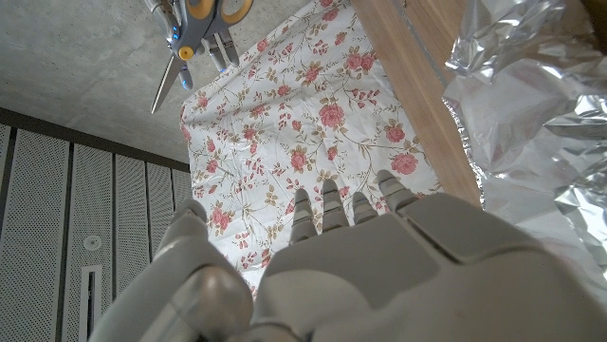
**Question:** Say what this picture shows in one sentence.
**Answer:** A grey robotic hand is stretched out over a rose-printed sheet, with scissors at the top and crumpled silver foil at the right.

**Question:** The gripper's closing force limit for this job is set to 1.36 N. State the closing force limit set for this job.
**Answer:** The closing force limit is 1.36 N.

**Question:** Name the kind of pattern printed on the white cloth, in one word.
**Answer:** Floral

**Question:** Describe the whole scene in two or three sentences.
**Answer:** A grey robotic hand reaches in from the bottom of the view toward a white sheet printed with pink roses, which lies over a wood-look surface. Crumpled shiny foil is on the right, and scissors with grey and yellow handles are at the top, held by what looks like another robotic hand. Behind them are a plain grey surface and perforated grey panels.

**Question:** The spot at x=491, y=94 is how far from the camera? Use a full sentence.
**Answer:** Looking through the camera, the spot at x=491, y=94 is about 0.236 metres away.

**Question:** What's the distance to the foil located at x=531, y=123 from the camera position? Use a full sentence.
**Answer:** The estimated depth of the foil located at x=531, y=123 from the camera is 0.195 metres.

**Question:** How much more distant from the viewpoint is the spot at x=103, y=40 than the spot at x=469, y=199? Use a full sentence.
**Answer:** From the camera, the spot at x=103, y=40 is more distant than the spot at x=469, y=199 by 0.449 metres.

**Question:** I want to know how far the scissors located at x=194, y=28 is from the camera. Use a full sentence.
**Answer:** The scissors located at x=194, y=28 is at a depth of 0.237 metres.

